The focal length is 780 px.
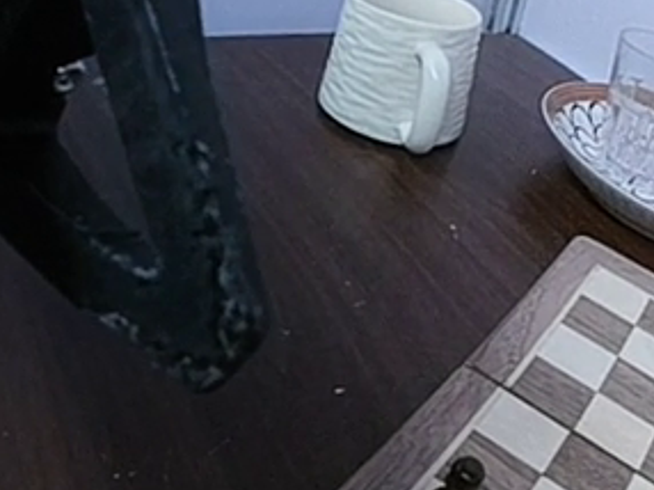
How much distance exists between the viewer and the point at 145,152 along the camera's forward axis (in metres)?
0.087

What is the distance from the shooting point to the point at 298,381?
0.316m

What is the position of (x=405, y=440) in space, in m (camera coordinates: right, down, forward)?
(0.029, 0.068, 0.267)

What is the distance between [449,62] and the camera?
0.443 meters

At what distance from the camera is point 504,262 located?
1.373 ft

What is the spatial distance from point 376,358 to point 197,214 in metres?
0.261

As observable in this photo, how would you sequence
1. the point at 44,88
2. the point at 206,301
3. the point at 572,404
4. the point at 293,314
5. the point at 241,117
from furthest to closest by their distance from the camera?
the point at 241,117 → the point at 293,314 → the point at 572,404 → the point at 44,88 → the point at 206,301

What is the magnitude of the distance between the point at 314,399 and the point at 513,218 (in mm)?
202

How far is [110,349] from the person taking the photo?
1.007 ft

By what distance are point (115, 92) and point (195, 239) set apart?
0.072ft

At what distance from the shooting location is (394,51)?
46.3 centimetres

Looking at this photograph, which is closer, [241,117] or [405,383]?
[405,383]

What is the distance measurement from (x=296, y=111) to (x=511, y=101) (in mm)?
193

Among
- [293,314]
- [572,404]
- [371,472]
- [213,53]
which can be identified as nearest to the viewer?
[371,472]

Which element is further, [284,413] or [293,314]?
[293,314]

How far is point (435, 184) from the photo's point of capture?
471mm

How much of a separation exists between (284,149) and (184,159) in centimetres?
38.9

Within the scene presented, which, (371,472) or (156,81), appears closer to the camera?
(156,81)

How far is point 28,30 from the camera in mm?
107

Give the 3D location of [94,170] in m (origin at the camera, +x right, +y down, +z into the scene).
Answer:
(-0.127, -0.041, 0.412)

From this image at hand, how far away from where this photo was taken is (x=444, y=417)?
0.280m

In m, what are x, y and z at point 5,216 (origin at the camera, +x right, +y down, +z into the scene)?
(-0.047, -0.004, 0.108)

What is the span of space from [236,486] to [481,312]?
0.163m
